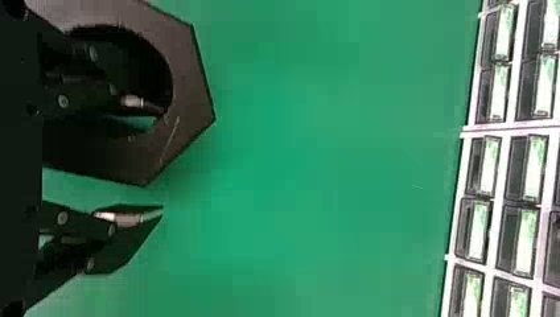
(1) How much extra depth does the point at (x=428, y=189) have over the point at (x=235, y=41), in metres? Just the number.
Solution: 0.099
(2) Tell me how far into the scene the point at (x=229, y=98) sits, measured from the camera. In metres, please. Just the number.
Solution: 0.245
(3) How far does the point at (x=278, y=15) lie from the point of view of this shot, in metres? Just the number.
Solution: 0.260
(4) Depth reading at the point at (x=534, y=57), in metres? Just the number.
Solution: 0.326
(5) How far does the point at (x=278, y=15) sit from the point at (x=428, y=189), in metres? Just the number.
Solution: 0.262
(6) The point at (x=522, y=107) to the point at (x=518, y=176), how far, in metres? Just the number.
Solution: 0.082
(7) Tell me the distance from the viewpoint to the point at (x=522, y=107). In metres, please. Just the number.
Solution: 0.328
